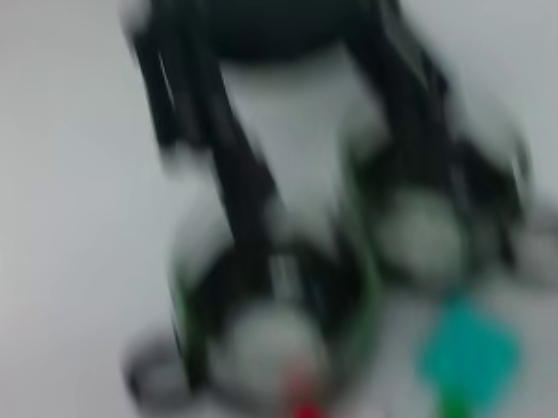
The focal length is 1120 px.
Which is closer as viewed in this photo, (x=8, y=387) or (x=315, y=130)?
(x=8, y=387)

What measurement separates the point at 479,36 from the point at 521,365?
0.198 m

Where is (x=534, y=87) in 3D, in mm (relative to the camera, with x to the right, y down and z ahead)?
(127, -60, 551)

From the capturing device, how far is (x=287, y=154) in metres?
0.523

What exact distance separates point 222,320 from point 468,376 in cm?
10.0

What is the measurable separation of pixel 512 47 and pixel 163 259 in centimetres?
21.7

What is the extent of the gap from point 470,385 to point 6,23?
12.06 inches

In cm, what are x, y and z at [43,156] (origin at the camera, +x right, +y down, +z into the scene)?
(-11.0, -2.5, 52.4)

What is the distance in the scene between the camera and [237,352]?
43.2cm

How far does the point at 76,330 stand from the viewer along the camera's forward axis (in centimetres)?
46.3

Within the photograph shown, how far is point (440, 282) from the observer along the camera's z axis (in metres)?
0.469

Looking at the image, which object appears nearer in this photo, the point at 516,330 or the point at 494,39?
the point at 516,330

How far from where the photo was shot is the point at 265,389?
431 mm

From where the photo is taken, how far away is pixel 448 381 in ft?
1.463

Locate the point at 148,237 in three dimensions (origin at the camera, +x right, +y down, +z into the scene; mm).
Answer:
(-57, 12, 493)

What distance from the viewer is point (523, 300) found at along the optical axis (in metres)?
0.471

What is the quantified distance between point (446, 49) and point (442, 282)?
0.152 metres

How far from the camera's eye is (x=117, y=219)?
0.500 metres

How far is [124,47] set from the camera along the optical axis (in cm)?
57.0

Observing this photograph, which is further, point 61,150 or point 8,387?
point 61,150

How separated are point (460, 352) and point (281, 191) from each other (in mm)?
112
